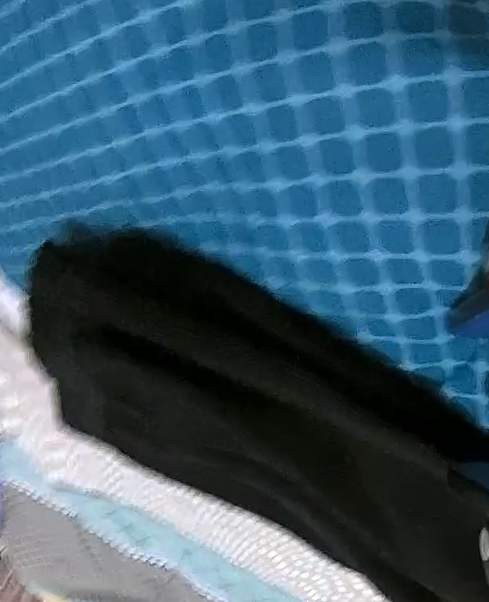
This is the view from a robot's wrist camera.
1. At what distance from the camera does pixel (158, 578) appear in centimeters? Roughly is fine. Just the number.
64
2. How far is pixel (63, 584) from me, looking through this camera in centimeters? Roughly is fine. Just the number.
72
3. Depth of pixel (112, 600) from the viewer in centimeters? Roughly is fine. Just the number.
69
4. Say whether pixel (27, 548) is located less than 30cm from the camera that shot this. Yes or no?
No
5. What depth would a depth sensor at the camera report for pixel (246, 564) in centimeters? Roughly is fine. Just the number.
51
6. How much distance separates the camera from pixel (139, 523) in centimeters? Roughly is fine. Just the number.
59
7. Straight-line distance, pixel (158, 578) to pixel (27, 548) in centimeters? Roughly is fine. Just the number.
20
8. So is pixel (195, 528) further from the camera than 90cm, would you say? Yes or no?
No
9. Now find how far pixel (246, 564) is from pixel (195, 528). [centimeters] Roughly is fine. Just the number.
6
